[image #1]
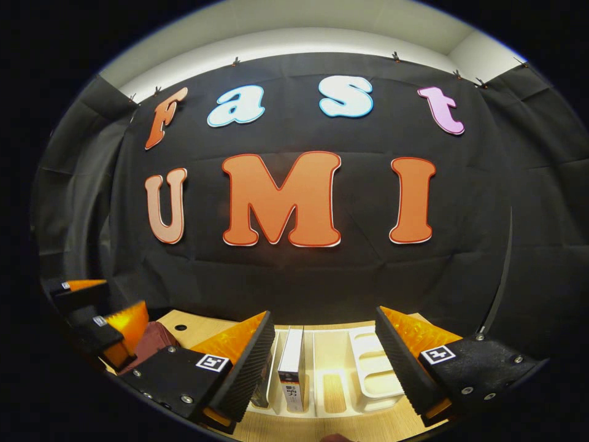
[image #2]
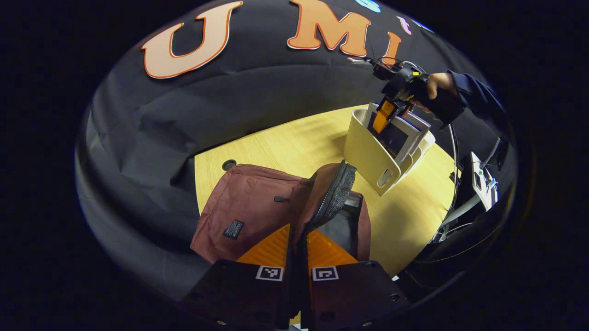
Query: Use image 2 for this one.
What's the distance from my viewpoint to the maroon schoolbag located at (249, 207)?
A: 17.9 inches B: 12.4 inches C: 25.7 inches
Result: B
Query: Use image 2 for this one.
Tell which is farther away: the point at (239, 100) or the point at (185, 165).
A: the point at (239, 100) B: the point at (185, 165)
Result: B
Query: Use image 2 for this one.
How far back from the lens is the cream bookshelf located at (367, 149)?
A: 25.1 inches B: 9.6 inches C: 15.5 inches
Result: C
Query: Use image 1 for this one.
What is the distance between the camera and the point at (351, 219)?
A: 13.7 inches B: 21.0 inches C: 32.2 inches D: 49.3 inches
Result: B
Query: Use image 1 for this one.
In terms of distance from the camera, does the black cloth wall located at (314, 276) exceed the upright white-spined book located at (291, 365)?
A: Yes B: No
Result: A
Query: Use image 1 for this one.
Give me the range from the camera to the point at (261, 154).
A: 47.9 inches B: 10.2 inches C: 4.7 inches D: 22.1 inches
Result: D
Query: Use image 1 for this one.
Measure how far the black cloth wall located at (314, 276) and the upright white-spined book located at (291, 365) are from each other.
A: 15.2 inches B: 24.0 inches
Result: A
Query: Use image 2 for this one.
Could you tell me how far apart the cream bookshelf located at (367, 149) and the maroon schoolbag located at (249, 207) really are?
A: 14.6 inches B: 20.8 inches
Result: A
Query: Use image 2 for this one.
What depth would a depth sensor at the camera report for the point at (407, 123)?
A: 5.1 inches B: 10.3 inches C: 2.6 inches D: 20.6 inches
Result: B
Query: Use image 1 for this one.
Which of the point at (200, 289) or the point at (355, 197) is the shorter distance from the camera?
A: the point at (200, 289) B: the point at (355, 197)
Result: B
